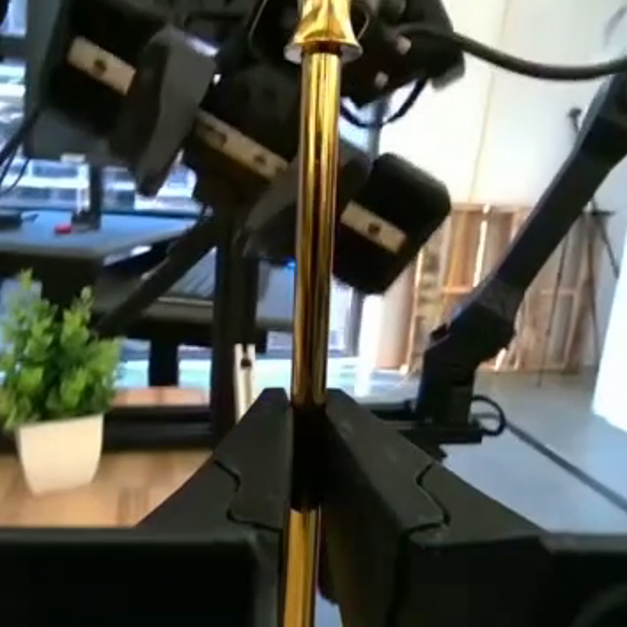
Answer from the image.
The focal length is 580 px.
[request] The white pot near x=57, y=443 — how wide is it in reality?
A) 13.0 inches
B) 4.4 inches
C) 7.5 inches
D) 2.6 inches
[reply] D)
